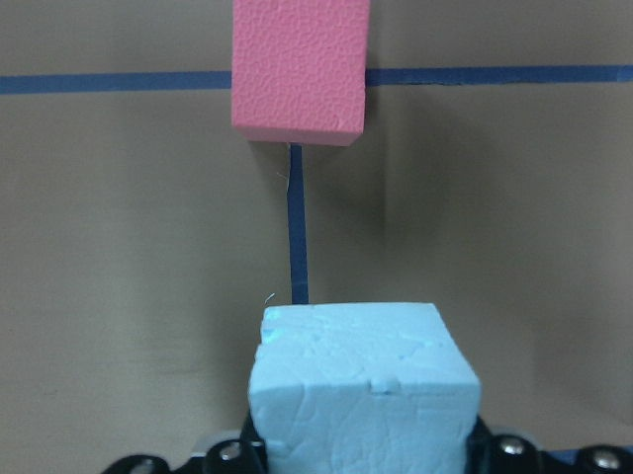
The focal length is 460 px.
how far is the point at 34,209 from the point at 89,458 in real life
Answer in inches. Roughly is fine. About 6 in apart.
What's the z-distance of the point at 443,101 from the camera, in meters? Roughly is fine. Around 0.27 m.
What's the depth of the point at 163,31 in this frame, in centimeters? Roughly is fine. 25 cm from the camera.
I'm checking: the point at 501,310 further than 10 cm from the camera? yep
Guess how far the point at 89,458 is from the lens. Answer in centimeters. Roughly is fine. The camera is 28 cm from the point at 89,458.
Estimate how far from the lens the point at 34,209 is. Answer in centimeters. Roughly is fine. Roughly 26 cm from the viewpoint.
